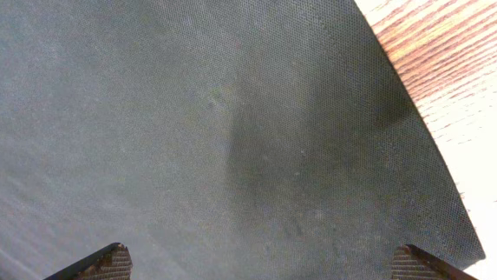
Operator: How distant is the grey garment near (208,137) from the gripper fingertips? Measure in cm. Reply in plain English.
Robot: The grey garment is 8.5 cm away.
